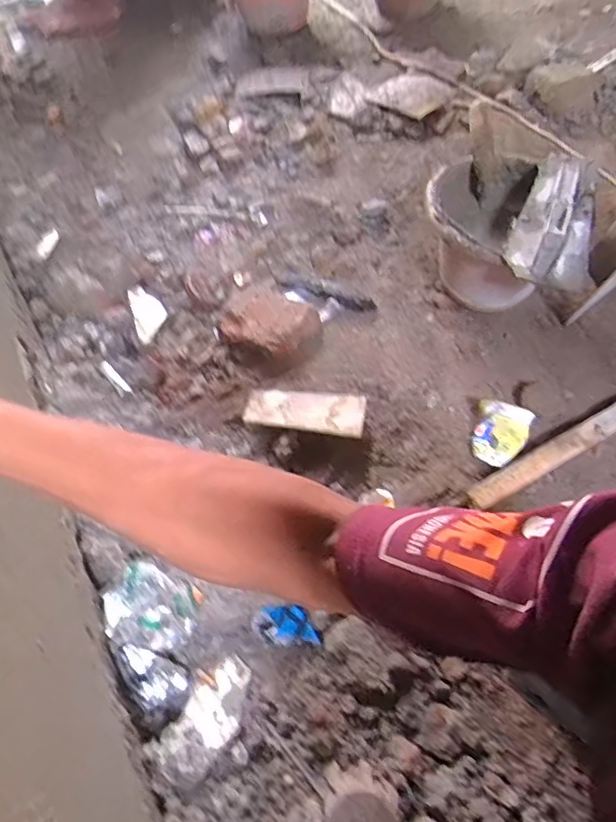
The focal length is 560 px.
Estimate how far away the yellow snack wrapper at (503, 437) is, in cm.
81.1
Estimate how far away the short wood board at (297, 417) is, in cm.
85.1
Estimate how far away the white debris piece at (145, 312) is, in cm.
100.2
